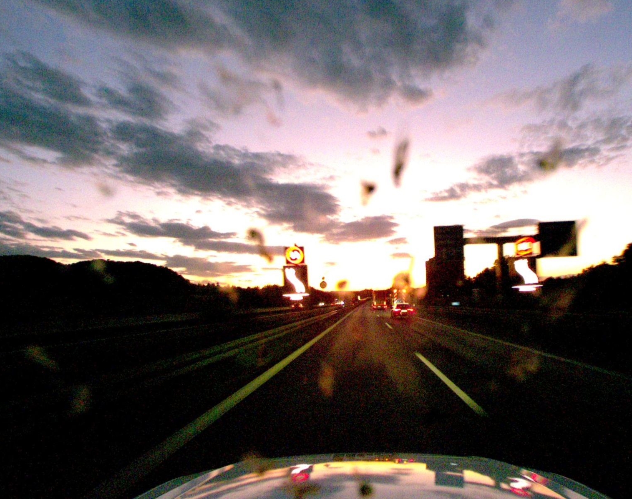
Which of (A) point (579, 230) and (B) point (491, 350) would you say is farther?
(A) point (579, 230)

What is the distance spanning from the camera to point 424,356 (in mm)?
10815

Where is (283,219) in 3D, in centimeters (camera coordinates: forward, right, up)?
(2842, -213, 196)

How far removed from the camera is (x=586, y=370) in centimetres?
799

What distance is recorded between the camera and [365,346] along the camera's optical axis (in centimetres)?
1389

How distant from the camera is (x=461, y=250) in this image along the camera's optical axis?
38.3m

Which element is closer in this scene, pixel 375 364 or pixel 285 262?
pixel 375 364

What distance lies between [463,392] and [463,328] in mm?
16411

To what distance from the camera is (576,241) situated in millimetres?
36937

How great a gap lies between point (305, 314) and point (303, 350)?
946 cm

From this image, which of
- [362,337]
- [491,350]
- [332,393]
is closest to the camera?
[332,393]

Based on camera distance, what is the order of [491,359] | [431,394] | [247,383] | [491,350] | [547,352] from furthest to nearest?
[491,350]
[547,352]
[491,359]
[247,383]
[431,394]

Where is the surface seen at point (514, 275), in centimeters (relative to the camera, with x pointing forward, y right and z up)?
(2639, 1352, -173)

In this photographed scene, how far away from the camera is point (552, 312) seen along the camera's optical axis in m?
19.2

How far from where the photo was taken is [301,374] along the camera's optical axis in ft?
28.3

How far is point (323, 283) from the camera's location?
39449mm

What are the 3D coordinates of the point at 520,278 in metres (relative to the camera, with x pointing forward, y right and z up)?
(26.23, 13.91, -1.90)

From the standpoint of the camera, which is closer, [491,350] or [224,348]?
[224,348]

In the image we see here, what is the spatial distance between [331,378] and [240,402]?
7.63 feet

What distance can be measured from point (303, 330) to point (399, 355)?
29.2 feet

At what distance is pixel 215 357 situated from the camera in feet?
26.5

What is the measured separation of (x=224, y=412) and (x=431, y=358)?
6477mm

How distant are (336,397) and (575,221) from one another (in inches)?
1571
